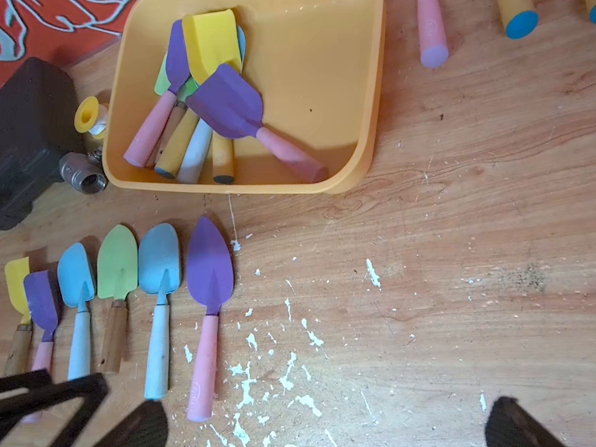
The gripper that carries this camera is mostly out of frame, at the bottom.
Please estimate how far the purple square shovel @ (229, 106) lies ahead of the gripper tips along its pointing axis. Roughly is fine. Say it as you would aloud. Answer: Three hundred sixty-six millimetres
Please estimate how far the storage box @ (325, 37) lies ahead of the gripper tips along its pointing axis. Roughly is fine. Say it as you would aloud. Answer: Three hundred eighty-five millimetres
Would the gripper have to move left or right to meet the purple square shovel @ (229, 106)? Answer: Left
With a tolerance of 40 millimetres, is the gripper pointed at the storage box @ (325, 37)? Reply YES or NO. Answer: NO
